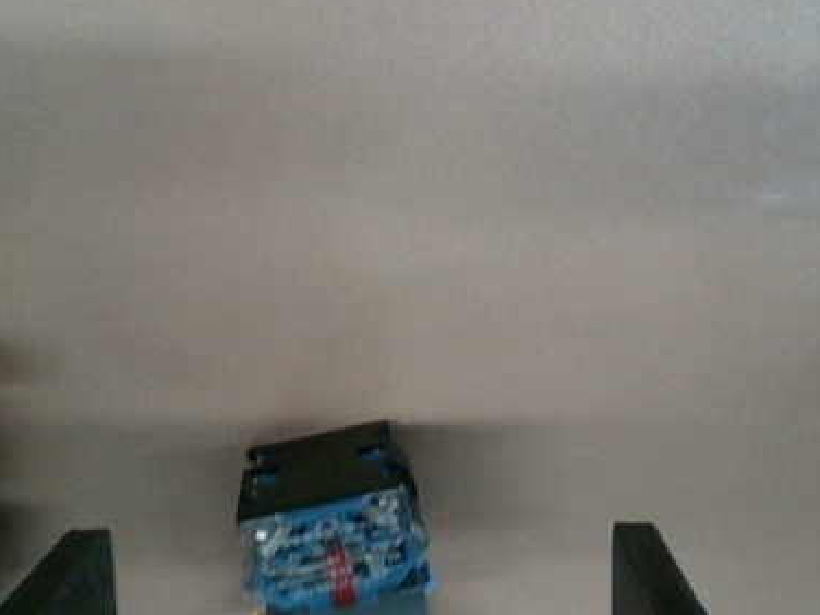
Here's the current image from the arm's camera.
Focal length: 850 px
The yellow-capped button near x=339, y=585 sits 1.0 centimeters from the gripper's fingertips.
